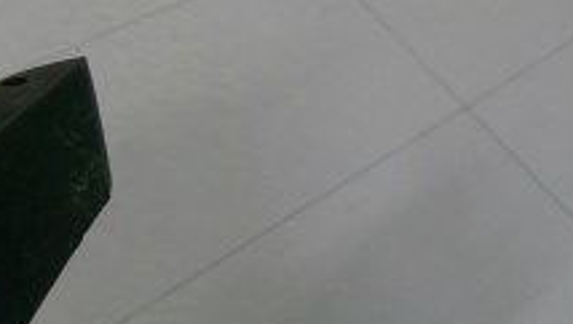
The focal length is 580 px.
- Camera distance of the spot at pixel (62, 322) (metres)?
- 0.157 m.
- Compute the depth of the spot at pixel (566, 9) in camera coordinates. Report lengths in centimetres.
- 20.8 cm.
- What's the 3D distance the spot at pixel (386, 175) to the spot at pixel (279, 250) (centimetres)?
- 4.0 cm.
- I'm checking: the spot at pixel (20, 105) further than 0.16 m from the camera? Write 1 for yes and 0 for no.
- 0
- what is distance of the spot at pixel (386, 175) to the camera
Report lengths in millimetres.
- 176 mm.
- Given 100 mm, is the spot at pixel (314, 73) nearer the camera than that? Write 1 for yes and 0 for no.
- 0
